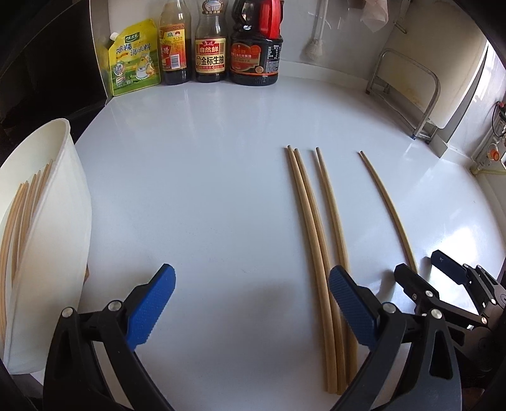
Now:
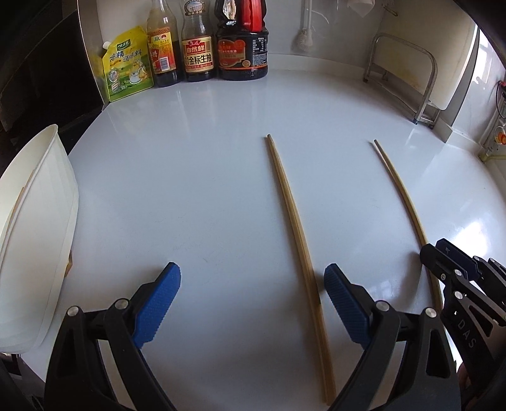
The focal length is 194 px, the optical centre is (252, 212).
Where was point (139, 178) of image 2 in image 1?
[161, 183]
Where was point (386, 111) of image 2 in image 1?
[388, 126]
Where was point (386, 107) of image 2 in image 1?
[388, 122]
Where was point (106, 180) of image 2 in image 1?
[120, 183]
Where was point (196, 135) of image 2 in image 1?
[217, 142]
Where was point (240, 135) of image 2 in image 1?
[261, 146]
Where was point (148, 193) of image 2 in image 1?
[173, 201]
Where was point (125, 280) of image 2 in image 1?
hidden
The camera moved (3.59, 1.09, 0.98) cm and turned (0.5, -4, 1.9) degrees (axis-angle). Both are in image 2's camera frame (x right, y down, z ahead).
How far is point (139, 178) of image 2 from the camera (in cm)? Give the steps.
Same point in image 1: (161, 183)
Lens distortion: too large to triangulate
Depth: about 16.9 cm
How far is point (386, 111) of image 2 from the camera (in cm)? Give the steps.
Same point in image 1: (388, 126)
Lens distortion: too large to triangulate
Depth: about 27.1 cm
